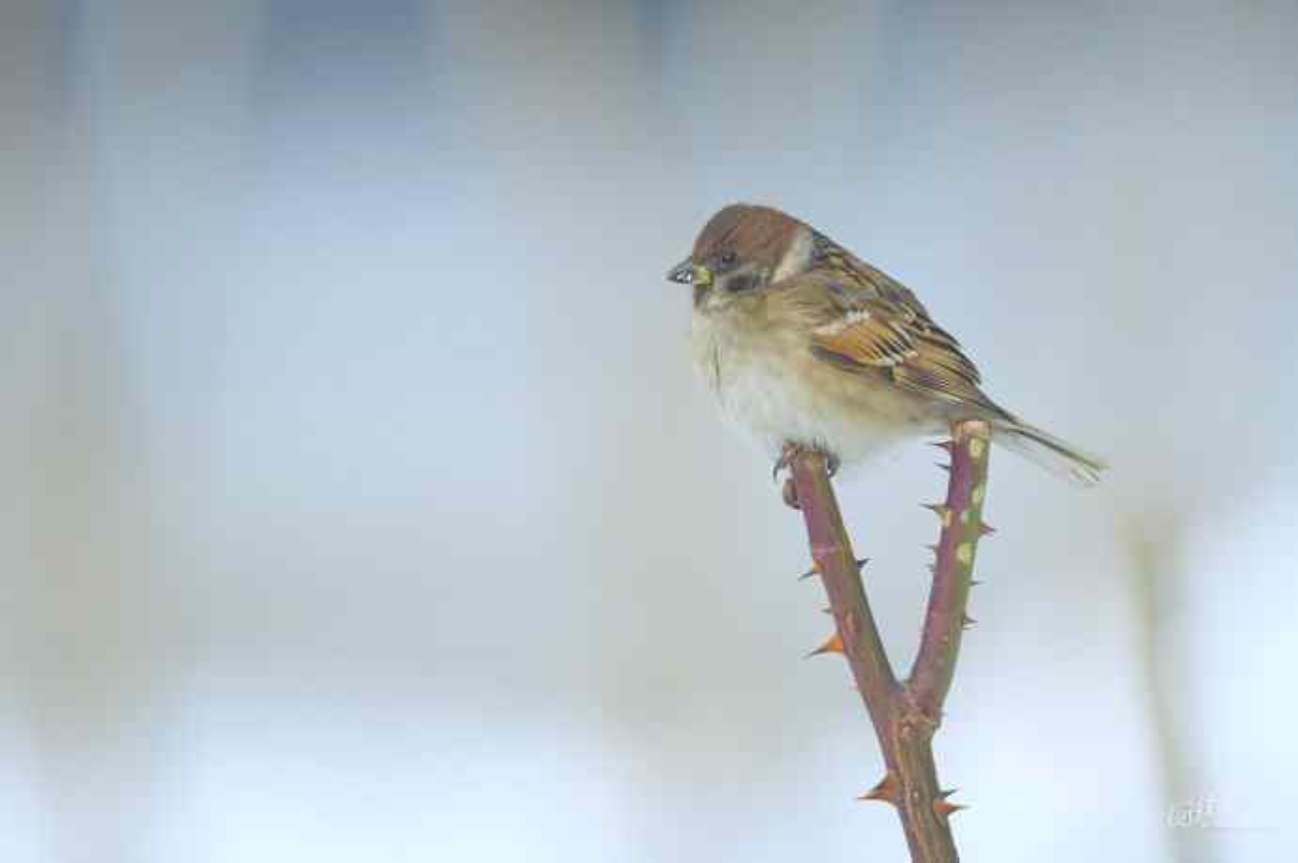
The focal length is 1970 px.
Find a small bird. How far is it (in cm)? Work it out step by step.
Position in the image: (834, 350)
Edge pixels: (680, 264), (1093, 482)
Size in the image = √((1093 − 680)² + (482 − 264)²) = 467 px
Actual size ≈ 12.3 cm
Distance from the camera = focal length × actual size ÷ size in the image = 1970 × 12.3 ÷ 467 = 51.9 cm
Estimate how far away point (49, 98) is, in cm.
54.8
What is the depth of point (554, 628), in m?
0.529
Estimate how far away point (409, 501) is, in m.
0.538
